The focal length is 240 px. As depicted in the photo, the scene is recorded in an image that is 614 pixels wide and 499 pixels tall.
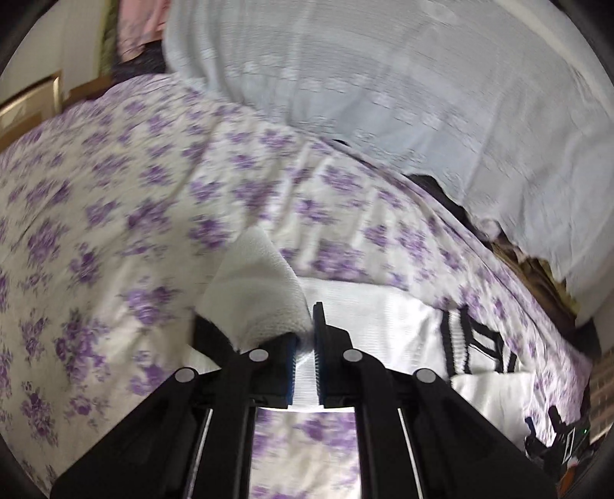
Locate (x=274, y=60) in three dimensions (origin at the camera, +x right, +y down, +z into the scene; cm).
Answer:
(-7.1, -45.2, 41.4)

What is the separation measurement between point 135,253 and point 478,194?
673 millimetres

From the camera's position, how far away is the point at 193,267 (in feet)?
0.696

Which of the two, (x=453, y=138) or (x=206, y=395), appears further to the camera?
(x=453, y=138)

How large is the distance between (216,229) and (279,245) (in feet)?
0.244

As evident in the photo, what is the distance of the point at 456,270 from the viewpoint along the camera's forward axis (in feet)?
1.173

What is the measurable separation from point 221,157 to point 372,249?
273mm

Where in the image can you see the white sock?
(253,292)

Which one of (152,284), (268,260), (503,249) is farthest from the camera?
(503,249)

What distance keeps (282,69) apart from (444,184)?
47.7 centimetres

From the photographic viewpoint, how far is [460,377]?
0.231m

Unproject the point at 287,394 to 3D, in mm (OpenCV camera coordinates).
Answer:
(-5, 43, 63)

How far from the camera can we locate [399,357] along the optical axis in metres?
0.223

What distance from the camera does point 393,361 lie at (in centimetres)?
21.6

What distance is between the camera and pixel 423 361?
232 millimetres

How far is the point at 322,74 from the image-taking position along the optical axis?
417mm

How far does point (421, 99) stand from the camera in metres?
0.386
